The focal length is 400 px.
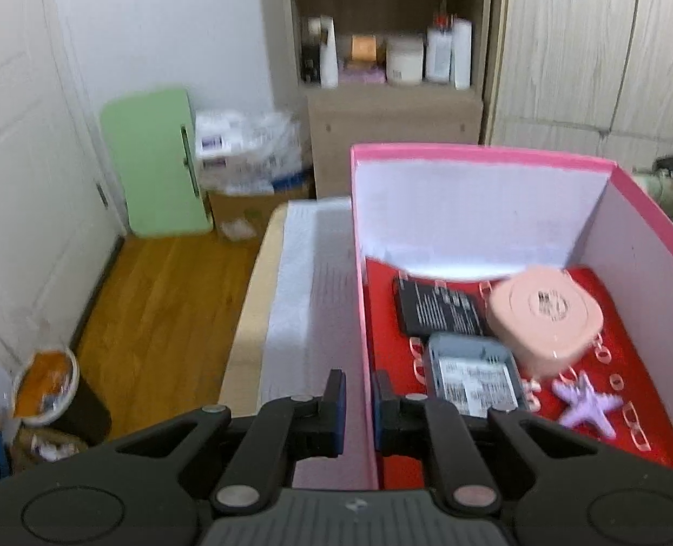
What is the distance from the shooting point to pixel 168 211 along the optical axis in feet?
4.879

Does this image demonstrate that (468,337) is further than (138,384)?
No

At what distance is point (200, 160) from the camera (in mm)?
1137

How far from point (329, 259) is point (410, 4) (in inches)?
41.78

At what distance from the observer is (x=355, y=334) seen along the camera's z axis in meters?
0.275

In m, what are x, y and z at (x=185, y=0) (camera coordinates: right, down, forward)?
(-0.498, -0.886, 1.021)

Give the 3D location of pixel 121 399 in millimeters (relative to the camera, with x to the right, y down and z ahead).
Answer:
(-634, 365, 1023)

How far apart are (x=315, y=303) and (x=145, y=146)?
1.339 metres

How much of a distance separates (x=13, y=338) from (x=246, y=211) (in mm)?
874

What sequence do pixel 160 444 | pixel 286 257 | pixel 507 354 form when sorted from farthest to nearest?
pixel 286 257 → pixel 507 354 → pixel 160 444

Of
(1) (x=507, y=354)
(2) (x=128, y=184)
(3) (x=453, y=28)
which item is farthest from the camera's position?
(2) (x=128, y=184)

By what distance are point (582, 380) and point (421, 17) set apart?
1171 millimetres

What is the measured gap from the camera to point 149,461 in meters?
0.064

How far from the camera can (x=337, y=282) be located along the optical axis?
311 mm

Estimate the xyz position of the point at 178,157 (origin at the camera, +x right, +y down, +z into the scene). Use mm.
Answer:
(-578, -423, 1357)

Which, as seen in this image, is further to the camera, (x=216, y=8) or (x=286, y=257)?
(x=216, y=8)

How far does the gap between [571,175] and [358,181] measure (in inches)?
6.32

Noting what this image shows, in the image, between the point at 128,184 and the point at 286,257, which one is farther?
the point at 128,184

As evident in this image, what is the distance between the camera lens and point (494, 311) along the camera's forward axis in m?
0.249

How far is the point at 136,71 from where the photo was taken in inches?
46.42

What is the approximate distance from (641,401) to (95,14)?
1638mm

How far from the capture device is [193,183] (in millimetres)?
1411

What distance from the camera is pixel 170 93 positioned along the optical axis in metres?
1.226
